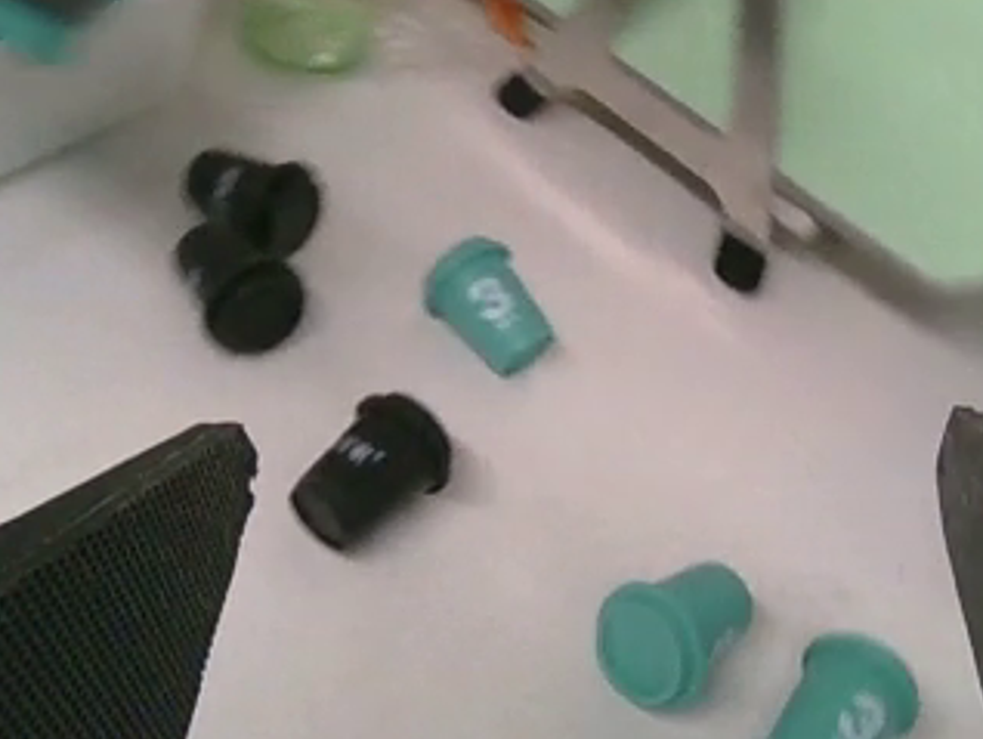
The true width of the green cup near <663, 632> is 0.045 m.
